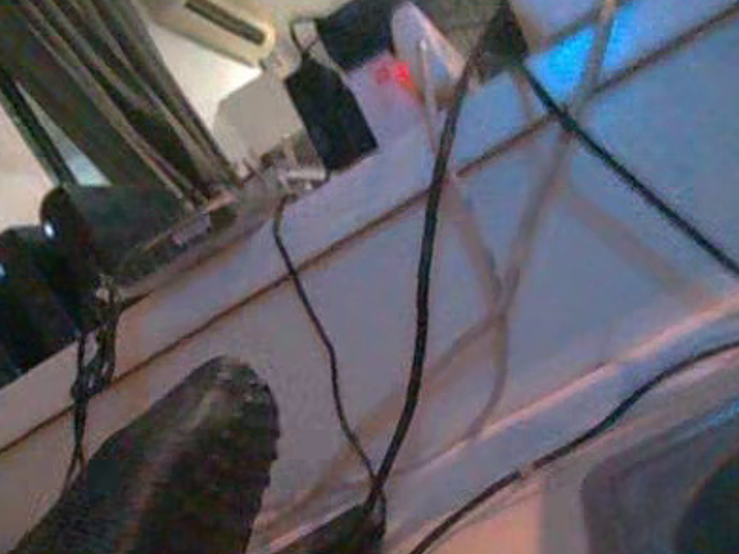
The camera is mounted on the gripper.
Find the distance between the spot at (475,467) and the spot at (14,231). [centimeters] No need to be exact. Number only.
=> 40
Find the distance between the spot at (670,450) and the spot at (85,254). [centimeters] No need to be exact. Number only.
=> 44
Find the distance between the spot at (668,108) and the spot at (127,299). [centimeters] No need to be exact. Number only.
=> 37
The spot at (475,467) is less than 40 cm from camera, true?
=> No
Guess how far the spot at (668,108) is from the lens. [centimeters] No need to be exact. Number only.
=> 46
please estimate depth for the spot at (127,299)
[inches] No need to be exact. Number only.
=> 21
